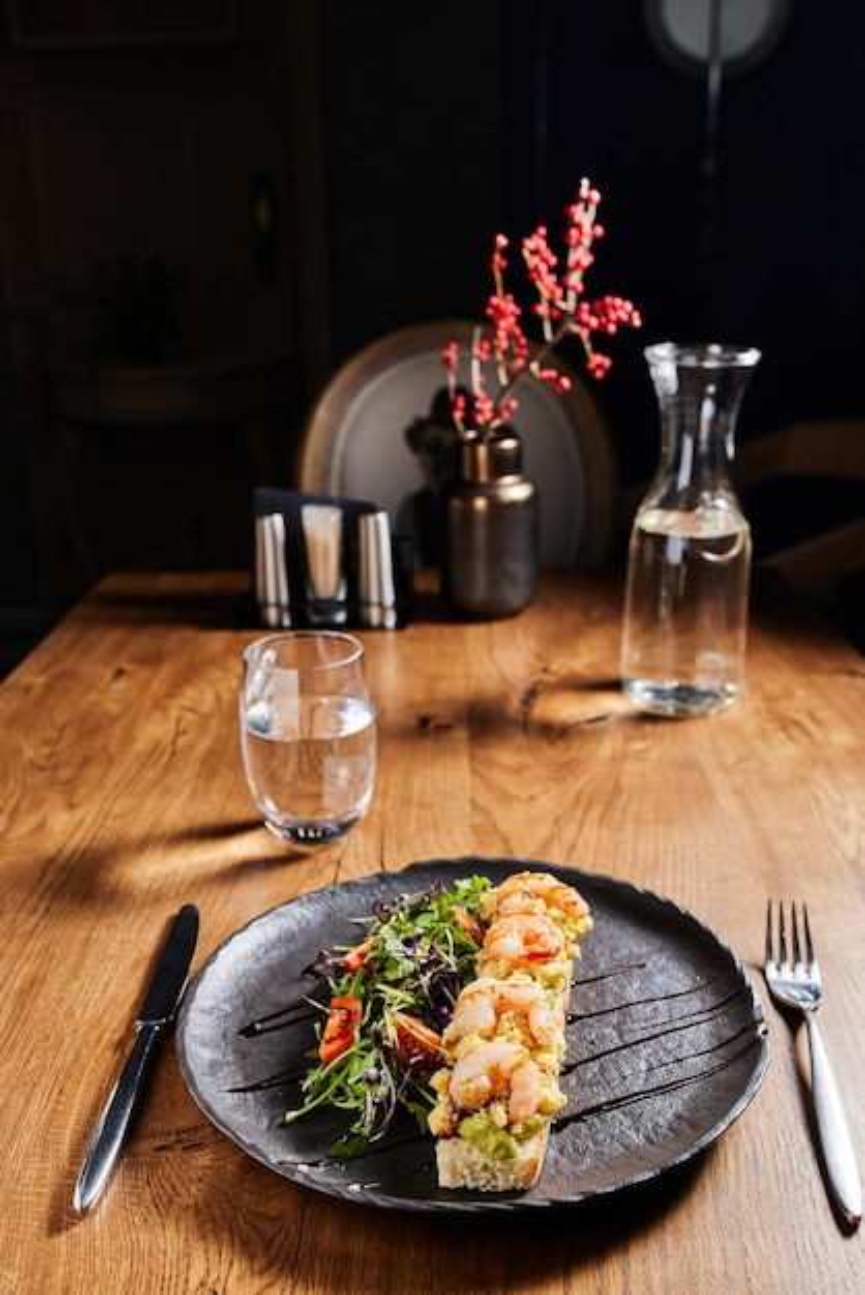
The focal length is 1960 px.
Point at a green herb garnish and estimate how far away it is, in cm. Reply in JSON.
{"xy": [392, 1010], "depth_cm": 89.9}
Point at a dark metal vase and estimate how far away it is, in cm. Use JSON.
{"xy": [491, 530], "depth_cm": 149.0}
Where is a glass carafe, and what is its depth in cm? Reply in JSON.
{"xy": [692, 540], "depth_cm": 129.7}
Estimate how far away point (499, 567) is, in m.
1.51
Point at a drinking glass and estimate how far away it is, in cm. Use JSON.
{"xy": [309, 735], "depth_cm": 110.0}
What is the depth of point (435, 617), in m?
1.55
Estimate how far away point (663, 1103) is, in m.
0.88
